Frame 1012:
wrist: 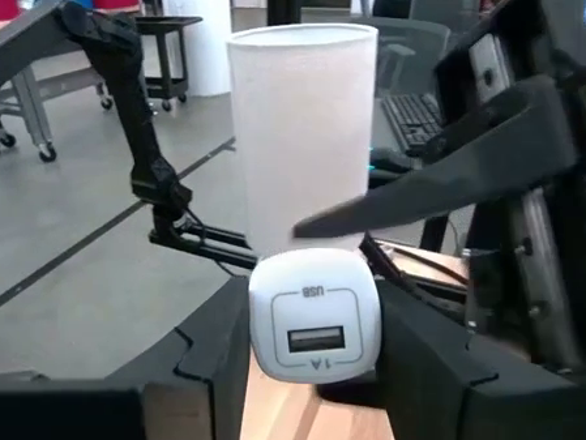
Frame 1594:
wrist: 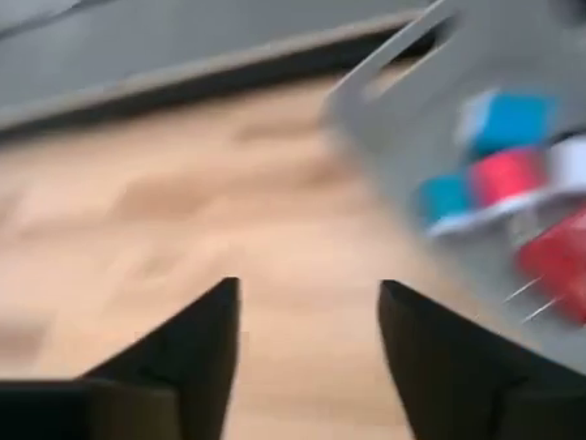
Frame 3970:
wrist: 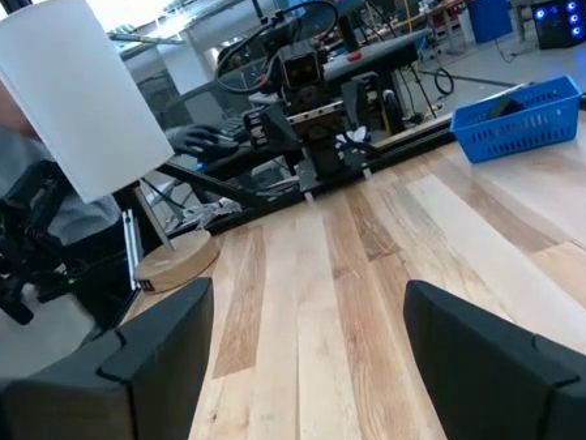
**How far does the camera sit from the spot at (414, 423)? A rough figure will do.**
approx. 0.3 meters

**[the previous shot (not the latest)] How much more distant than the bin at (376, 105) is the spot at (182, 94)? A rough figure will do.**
approx. 0.1 meters

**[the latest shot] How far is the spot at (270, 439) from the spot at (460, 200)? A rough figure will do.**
approx. 0.4 meters

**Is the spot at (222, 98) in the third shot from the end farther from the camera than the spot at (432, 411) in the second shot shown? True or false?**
true

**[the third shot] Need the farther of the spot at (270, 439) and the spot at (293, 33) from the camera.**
the spot at (293, 33)

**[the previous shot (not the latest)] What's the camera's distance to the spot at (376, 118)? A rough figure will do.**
approx. 0.3 meters

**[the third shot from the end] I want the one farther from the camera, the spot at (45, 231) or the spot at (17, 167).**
the spot at (17, 167)

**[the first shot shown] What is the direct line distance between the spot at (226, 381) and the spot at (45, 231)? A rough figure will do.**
approx. 2.8 meters

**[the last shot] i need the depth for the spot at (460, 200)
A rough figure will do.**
approx. 0.5 meters

